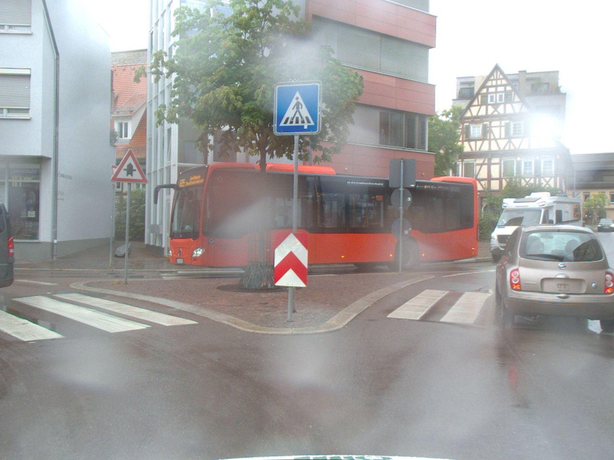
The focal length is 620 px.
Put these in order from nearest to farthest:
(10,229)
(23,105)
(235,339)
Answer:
1. (235,339)
2. (10,229)
3. (23,105)

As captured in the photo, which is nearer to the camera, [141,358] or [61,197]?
[141,358]

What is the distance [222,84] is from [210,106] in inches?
20.2

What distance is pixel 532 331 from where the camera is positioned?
343 inches

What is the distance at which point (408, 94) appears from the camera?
89.1 feet

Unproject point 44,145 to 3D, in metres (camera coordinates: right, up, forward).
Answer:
(-8.81, 2.71, 20.86)

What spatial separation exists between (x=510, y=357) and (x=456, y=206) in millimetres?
14844

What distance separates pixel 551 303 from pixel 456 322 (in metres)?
1.40

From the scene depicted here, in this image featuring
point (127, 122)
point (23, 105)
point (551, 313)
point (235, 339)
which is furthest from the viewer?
point (127, 122)

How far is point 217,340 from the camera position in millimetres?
7861

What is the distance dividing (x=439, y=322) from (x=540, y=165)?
4240 cm

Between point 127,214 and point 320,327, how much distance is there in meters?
25.0

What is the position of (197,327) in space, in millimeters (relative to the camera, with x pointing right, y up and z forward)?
(-1537, -1301, 8675)

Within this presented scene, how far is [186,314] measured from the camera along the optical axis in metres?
9.73

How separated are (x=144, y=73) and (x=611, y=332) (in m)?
9.42

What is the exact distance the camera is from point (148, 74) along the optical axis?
500 inches

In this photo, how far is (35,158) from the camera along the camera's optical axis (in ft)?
70.5

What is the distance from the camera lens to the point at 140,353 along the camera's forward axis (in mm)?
7062

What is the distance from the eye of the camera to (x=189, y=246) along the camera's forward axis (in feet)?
55.4

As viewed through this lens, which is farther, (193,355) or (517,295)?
(517,295)

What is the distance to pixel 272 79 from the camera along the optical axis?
1193 centimetres

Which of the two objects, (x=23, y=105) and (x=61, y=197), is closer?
(x=23, y=105)

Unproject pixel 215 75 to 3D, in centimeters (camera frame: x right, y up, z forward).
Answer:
(-184, 296, 1244)
